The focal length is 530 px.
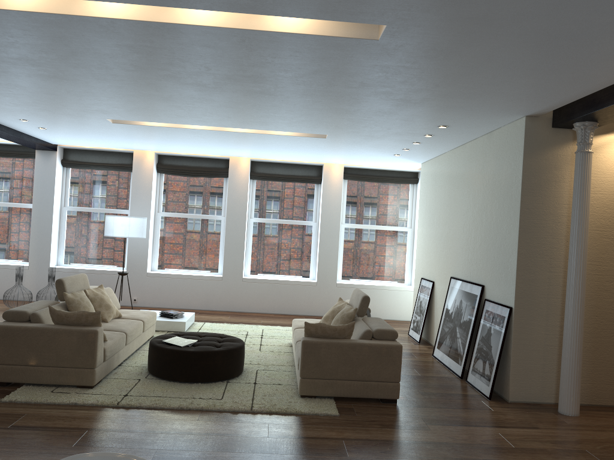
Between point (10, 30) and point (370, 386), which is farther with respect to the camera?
point (370, 386)

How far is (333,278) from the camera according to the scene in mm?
10460

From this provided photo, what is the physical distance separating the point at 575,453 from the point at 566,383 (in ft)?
3.59

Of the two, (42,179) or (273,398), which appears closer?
(273,398)

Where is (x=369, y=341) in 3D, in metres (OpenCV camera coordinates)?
(0.63, 1.12, 5.34)

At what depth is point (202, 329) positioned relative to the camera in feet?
27.2

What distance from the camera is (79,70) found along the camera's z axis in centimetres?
486

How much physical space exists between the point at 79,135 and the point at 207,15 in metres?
5.97

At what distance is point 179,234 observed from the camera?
10.6 m

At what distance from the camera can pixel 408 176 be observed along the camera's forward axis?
10829 mm

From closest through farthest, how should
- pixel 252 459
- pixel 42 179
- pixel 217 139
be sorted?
pixel 252 459 < pixel 217 139 < pixel 42 179

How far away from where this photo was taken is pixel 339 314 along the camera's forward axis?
6.19 m

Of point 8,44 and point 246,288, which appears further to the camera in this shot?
point 246,288

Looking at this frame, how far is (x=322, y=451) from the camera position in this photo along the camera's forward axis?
401 cm

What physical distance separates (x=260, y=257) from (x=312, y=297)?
4.37 ft

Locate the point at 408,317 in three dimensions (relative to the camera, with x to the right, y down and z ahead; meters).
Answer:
(2.01, 1.73, 10.54)

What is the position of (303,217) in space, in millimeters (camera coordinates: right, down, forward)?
(-67, -250, 10794)

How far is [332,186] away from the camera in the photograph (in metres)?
10.5

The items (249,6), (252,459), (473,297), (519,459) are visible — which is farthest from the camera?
(473,297)

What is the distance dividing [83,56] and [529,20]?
3446mm

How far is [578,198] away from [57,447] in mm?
5055

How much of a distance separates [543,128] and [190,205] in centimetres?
703

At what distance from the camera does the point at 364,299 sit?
624 centimetres
